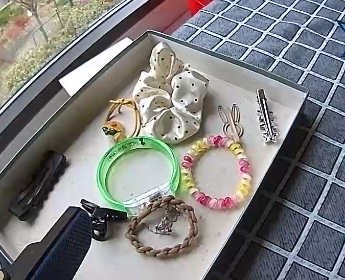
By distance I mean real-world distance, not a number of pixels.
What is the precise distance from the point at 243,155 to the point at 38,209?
205mm

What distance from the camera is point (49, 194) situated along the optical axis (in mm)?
294

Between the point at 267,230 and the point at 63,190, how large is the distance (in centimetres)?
19.4

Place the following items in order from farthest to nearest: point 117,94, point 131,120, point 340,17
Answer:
point 340,17, point 117,94, point 131,120

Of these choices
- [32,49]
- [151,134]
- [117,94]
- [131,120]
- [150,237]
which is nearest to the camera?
[150,237]

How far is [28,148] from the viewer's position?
294 millimetres

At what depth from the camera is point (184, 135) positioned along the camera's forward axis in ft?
0.989

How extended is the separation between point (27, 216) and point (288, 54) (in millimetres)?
353

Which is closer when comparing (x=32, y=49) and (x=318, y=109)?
(x=318, y=109)

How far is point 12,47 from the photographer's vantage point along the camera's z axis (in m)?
0.876

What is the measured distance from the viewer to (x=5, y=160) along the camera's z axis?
92.4cm

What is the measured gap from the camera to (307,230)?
0.244 meters

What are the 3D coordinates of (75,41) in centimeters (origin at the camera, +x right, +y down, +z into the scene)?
(-36.2, -35.1, 107.5)

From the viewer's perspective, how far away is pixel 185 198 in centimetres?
27.4

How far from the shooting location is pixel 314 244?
0.776 ft

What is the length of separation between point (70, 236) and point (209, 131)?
9.06 inches

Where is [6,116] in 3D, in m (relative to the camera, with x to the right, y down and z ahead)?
(-0.540, -0.067, 0.914)

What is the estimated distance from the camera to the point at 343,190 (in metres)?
0.259

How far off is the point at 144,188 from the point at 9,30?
0.820 metres

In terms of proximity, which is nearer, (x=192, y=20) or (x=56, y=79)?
(x=192, y=20)

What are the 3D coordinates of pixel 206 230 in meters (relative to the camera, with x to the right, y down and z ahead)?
(0.027, 0.076, 0.256)

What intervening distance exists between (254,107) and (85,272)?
0.233 m

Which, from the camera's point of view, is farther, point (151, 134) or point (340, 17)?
point (340, 17)
